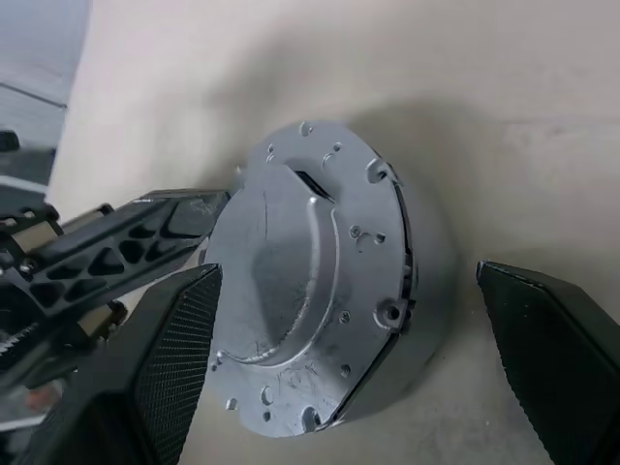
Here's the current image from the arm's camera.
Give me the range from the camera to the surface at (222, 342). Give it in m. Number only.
0.12
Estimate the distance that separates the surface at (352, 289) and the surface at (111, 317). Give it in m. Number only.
0.10
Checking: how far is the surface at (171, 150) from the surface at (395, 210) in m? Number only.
0.22
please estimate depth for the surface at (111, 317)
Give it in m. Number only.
0.14
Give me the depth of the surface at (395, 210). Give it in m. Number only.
0.09
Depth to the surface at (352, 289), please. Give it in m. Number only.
0.09
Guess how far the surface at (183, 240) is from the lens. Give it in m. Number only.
0.13
